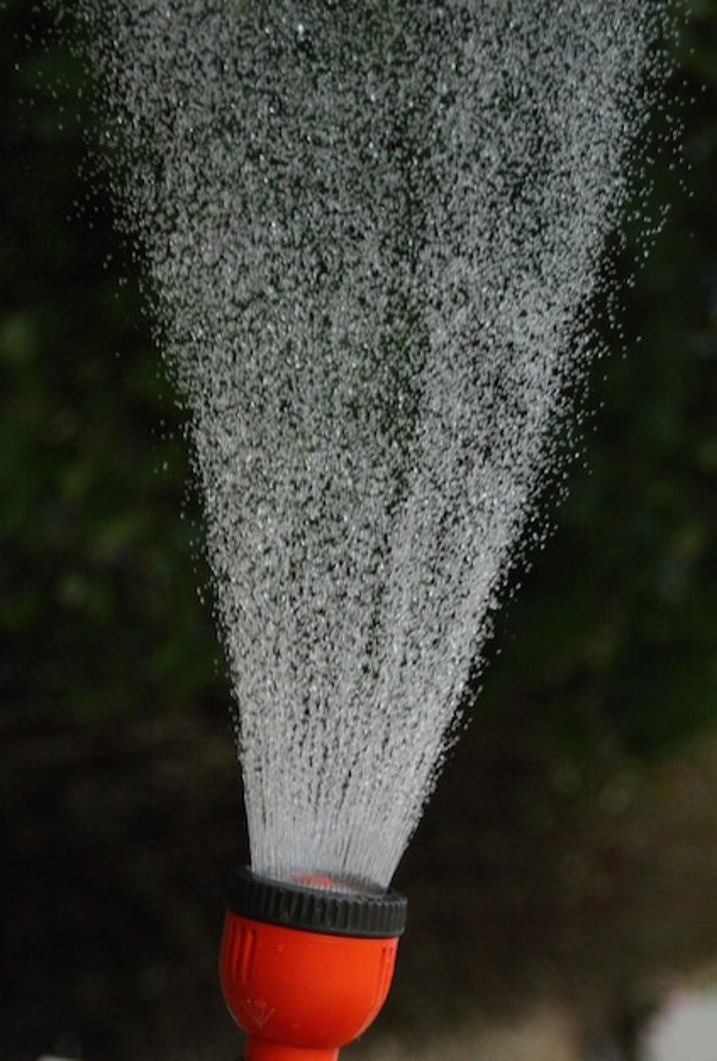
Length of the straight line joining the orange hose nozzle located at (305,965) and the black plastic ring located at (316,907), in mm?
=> 19 mm
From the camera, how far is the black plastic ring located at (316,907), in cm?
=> 70.3 cm
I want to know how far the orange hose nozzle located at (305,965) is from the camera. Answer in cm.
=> 70.5 cm
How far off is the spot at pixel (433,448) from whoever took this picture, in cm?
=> 92.2 cm
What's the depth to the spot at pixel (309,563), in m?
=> 0.859 m
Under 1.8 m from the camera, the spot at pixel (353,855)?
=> yes
